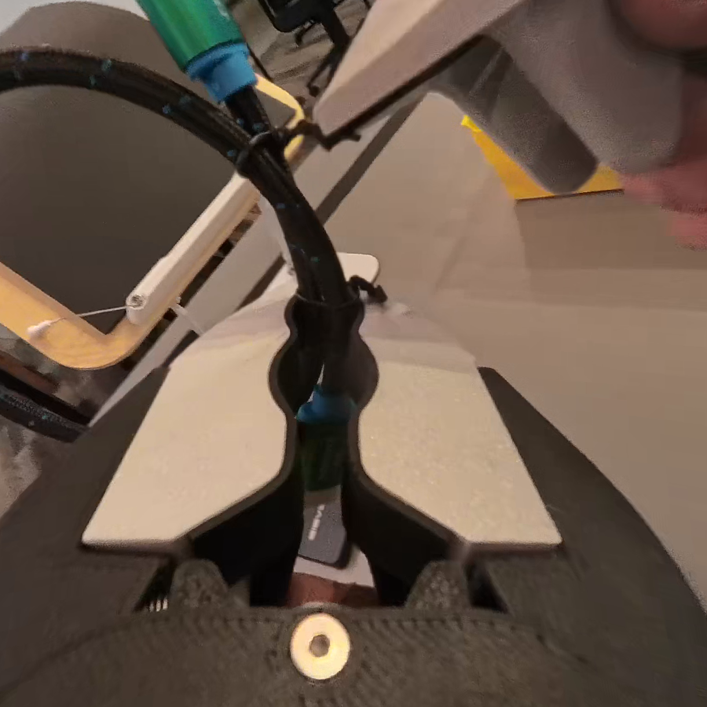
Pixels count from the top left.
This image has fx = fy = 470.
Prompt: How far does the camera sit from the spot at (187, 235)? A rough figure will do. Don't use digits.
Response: Thirty-nine centimetres

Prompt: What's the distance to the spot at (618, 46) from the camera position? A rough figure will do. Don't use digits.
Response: Nine centimetres

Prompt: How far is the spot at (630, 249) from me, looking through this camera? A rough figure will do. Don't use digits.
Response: Thirty-seven centimetres

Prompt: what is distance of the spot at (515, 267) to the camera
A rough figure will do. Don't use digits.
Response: Forty-two centimetres

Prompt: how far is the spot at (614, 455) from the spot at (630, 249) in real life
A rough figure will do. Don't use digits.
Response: Seventeen centimetres

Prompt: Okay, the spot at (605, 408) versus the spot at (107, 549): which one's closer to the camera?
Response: The spot at (107, 549)

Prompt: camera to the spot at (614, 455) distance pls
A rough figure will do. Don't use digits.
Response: Thirty centimetres

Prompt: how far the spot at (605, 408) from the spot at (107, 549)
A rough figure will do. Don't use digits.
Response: Thirty-two centimetres

